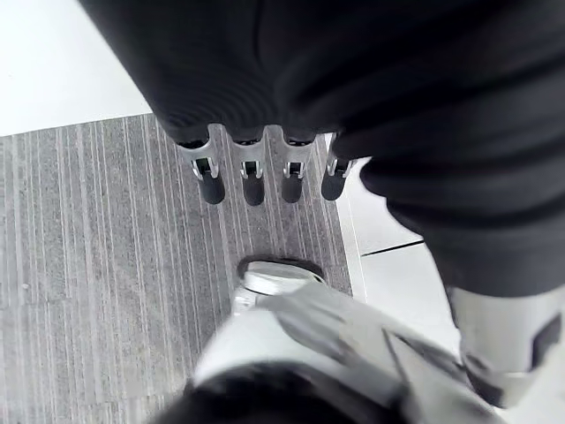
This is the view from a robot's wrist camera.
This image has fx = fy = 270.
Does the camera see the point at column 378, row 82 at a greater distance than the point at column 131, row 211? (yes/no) No.
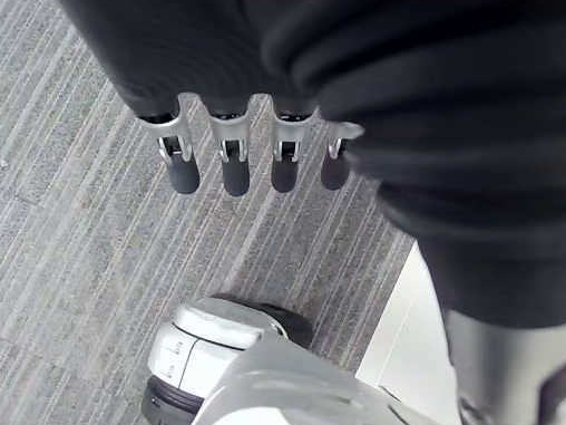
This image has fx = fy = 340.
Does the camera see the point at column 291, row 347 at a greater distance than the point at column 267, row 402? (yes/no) Yes.
